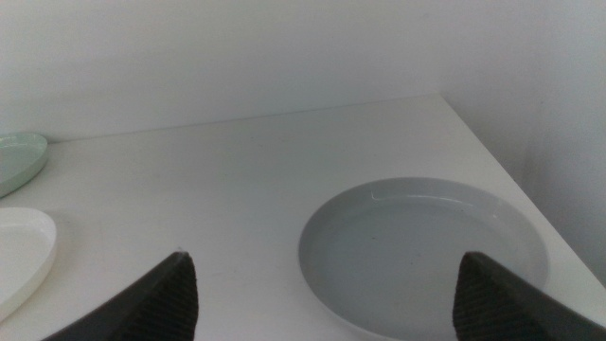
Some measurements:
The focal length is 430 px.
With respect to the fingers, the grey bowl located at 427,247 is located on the right.
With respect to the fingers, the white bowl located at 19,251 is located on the left.
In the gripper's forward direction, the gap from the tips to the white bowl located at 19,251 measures 0.255 m.
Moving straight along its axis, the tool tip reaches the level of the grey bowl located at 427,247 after 0.218 m.
